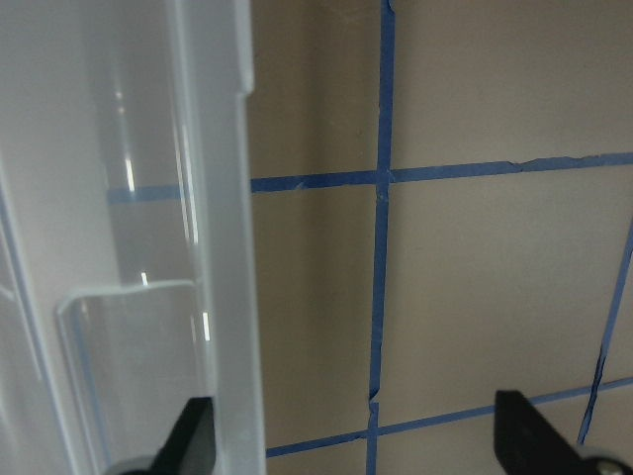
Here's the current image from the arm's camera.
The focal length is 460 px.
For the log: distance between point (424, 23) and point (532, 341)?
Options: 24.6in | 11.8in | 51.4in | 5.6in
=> 11.8in
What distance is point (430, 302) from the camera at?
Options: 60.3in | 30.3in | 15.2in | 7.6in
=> 15.2in
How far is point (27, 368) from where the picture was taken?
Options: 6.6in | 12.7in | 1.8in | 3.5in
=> 12.7in
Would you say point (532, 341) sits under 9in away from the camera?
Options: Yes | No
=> No
